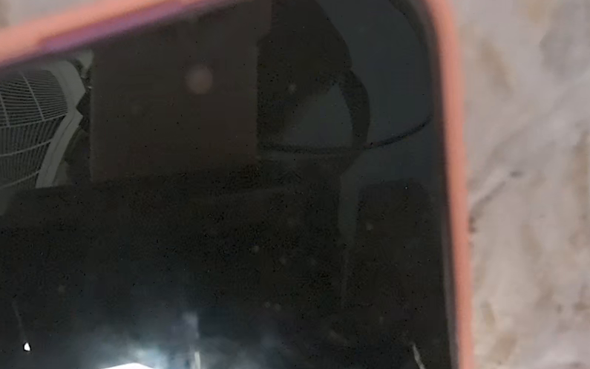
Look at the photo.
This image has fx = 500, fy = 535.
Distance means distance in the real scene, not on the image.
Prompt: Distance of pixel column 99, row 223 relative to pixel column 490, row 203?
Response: 6.1 cm.

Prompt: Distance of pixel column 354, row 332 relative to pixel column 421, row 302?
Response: 1.2 cm.

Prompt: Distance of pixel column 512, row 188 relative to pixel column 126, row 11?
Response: 6.2 cm.

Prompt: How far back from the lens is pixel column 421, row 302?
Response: 8.3 cm.

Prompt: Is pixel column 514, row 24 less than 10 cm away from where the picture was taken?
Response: Yes.

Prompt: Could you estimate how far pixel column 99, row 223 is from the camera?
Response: 6.8 cm.

